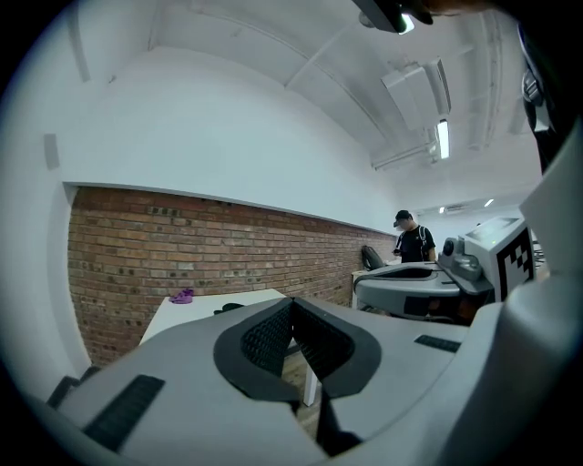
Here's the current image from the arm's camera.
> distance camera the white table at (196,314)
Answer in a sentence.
The camera is separated from the white table at (196,314) by 573 mm.
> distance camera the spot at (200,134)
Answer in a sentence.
The camera is separated from the spot at (200,134) by 731 mm.
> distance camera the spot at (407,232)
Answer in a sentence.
The camera is separated from the spot at (407,232) by 1553 mm.
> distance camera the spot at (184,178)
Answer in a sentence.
The camera is separated from the spot at (184,178) by 683 mm.
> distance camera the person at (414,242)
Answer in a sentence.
The camera is separated from the person at (414,242) by 1383 mm.
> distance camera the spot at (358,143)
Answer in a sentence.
The camera is separated from the spot at (358,143) by 2253 mm.
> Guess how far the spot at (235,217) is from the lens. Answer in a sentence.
From where the picture was taken, the spot at (235,217) is about 1010 mm away.
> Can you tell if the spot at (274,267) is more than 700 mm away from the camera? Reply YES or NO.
YES
